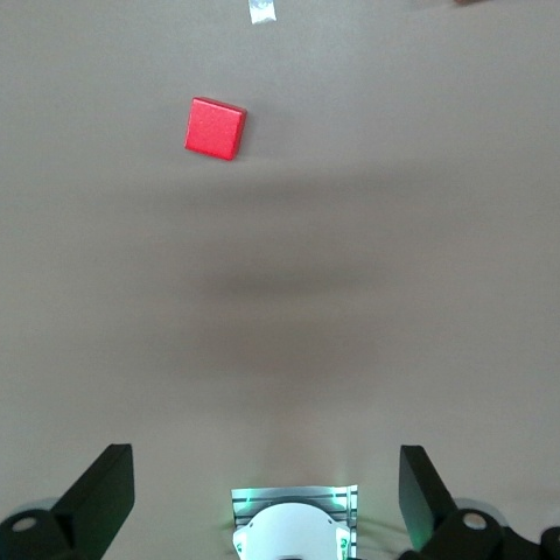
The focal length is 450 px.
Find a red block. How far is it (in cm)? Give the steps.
Location: (216, 123)
Endpoints: (188, 122), (240, 134)
Size in the image = √((240 − 188)² + (134 − 122)²) = 53 px
Real size ≈ 5.1 cm
Distance = focal length × real size ÷ size in the image = 450 × 5.1 ÷ 53 = 43.3 cm
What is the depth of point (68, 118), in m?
0.475
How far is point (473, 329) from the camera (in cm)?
58.7
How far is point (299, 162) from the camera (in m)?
0.498
